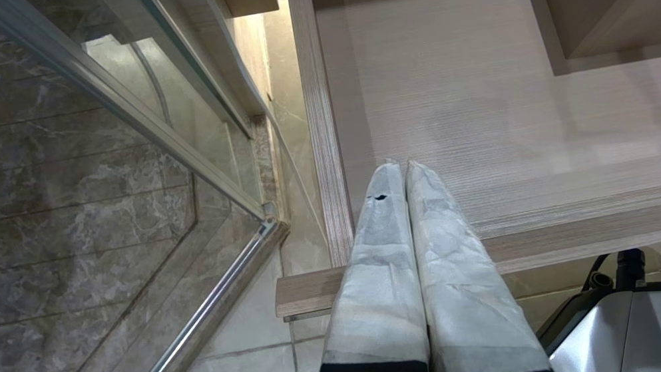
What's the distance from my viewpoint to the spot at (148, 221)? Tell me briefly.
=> The distance from the camera to the spot at (148, 221) is 65.1 cm.
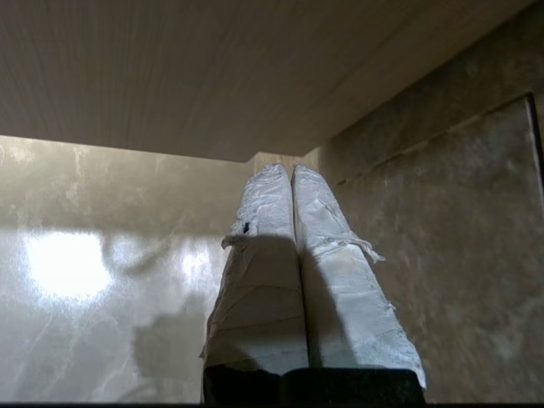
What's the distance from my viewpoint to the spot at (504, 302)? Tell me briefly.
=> The distance from the camera to the spot at (504, 302) is 21.1 cm.
